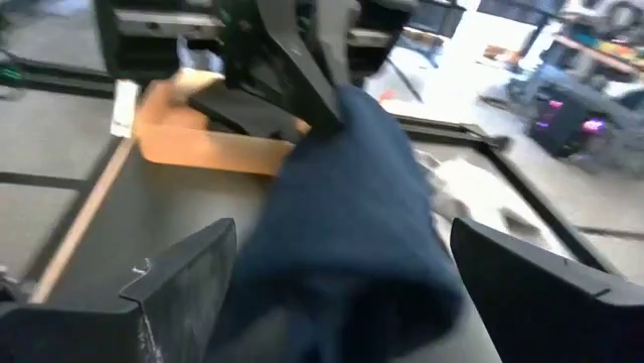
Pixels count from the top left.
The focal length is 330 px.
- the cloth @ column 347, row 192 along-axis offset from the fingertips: 29 mm
